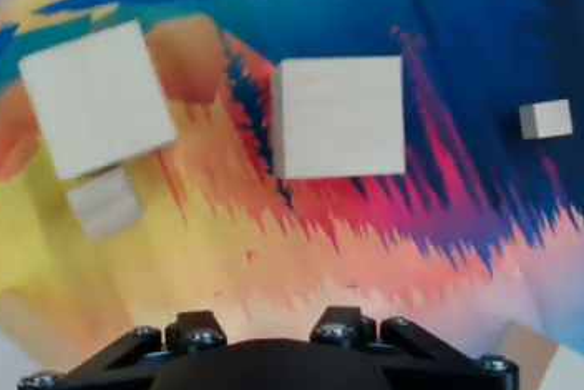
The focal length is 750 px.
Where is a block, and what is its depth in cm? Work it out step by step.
Pixel: (95, 93)
Edge pixels: (76, 40), (119, 162)
Span in pixels = √((119 - 76)² + (162 - 40)²) = 129 px
True span ≈ 6.2 cm
Distance from the camera = focal length × true span / span in pixels = 750 × 6.2 / 129 = 36.0 cm
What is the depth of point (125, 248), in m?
0.42
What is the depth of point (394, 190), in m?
0.43
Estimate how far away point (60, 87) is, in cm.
35.8
